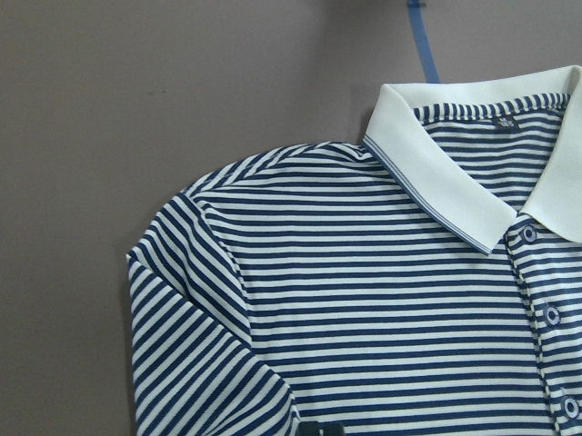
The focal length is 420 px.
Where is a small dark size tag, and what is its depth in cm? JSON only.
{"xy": [506, 123], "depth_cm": 28.4}
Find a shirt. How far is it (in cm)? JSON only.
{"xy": [383, 285], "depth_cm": 23.9}
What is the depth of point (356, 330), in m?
0.227
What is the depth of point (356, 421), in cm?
21.2
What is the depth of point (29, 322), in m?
0.206
